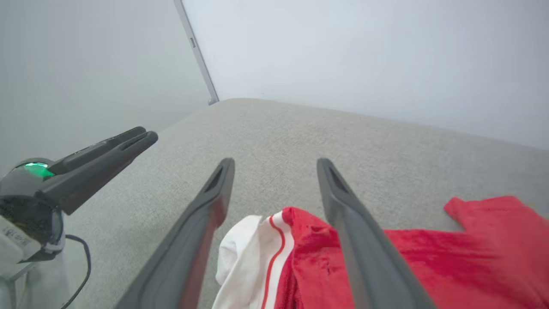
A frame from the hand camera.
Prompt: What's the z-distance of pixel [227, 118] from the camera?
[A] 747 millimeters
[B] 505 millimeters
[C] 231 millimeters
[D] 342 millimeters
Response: [B] 505 millimeters

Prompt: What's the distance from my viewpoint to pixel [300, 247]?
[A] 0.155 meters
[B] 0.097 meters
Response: [A] 0.155 meters

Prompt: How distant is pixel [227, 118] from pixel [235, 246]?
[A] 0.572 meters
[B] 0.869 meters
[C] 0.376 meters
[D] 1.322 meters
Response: [C] 0.376 meters

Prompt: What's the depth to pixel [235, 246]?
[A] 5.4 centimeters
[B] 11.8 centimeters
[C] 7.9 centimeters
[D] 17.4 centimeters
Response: [D] 17.4 centimeters

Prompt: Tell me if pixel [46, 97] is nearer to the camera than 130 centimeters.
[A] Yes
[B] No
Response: [A] Yes

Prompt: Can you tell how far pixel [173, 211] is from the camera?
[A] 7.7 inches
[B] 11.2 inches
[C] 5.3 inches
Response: [B] 11.2 inches

